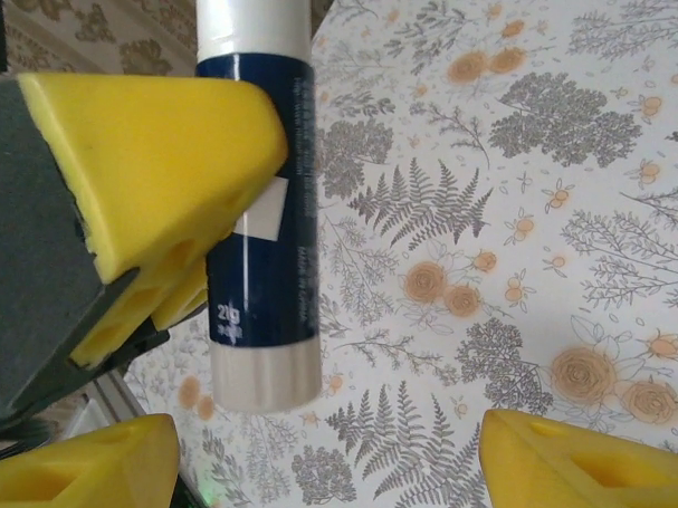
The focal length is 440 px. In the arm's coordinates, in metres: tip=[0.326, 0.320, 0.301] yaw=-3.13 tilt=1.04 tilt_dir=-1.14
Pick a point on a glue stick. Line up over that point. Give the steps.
Glue stick: at (260, 212)
Where the gripper would land: (558, 464)
Gap right in the image ≈ 0.007 m (as if seen from straight overhead; perspective puts the point's pixel left of the landing spot)
Gap up in the image ≈ 0.037 m
Image right, in the arm's axes = (cos(yaw), sin(yaw)) = (cos(-3.13), sin(-3.13)) = (-1.000, -0.012)
Image up, in the arm's axes = (-sin(yaw), cos(yaw)) = (0.012, -1.000)
Move = gap right · image right + gap up · image up = 0.007 · (-1.000, -0.012) + 0.037 · (0.012, -1.000) = (-0.007, -0.037) m
Target = tip + move = (0.326, 0.320) + (-0.007, -0.037) = (0.319, 0.283) m
Length of the move = √((-0.007)² + (-0.037)²) = 0.038 m
Lined up before moving (within 0.02 m)? 0.038 ≥ 0.02, so no
